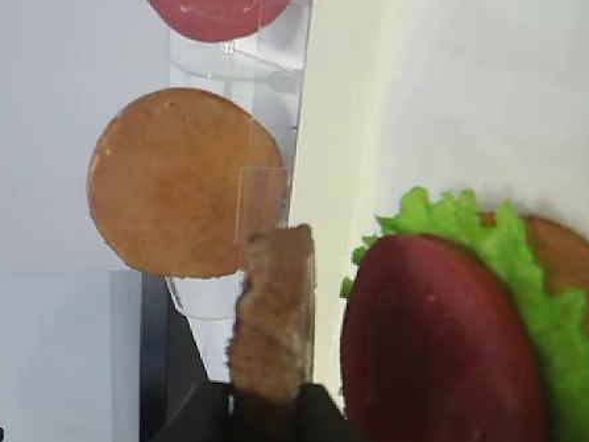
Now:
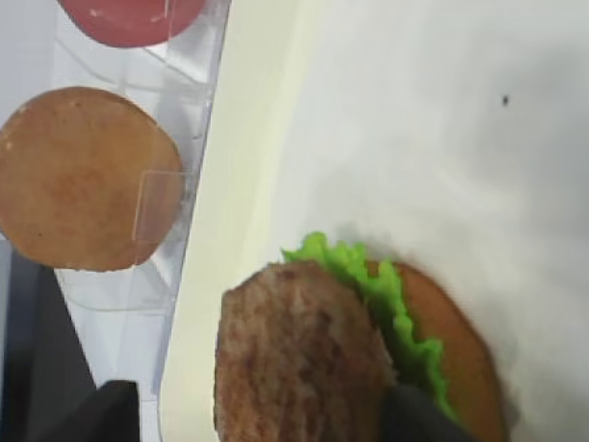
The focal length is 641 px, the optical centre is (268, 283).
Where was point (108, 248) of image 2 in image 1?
[211, 253]
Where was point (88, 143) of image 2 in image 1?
[185, 143]
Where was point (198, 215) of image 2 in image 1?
[295, 203]
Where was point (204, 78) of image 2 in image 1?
[300, 65]
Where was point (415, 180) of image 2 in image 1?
[540, 110]
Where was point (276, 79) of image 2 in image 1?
[371, 41]
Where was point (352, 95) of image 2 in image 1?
[456, 33]
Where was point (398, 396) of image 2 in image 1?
on the gripper
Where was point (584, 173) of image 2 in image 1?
out of view
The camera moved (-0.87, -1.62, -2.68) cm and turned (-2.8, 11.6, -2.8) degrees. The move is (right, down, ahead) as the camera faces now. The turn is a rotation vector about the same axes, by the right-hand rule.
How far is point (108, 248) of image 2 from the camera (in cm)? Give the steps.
Same point in image 1: (211, 253)
Lens distortion: small
Without the rotation = (211, 253) rotated by (2.8, -11.6, 2.8) degrees = (78, 213)
Parallax in y = 213 − 248 = -35 px
Pixels from centre = 213 − 283 = -70 px
Depth = (focal length × move down − pixels from centre × move ahead) ÷ parallax = (641 × (-1.62) − (-70) × (-2.68)) ÷ (-35) = (-1038.42 − 187.6) ÷ (-35) = -1226.02 ÷ (-35) = 35.0 cm
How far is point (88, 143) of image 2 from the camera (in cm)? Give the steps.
Same point in image 1: (185, 143)
Lens distortion: small
Without the rotation = (185, 143) rotated by (2.8, -11.6, 2.8) degrees = (54, 95)
Parallax in y = 95 − 143 = -48 px
Pixels from centre = 95 − 283 = -188 px
Depth = (focal length × move down − pixels from centre × move ahead) ÷ parallax = (641 × (-1.62) − (-188) × (-2.68)) ÷ (-48) = (-1038.42 − 503.84) ÷ (-48) = -1542.26 ÷ (-48) = 32.1 cm
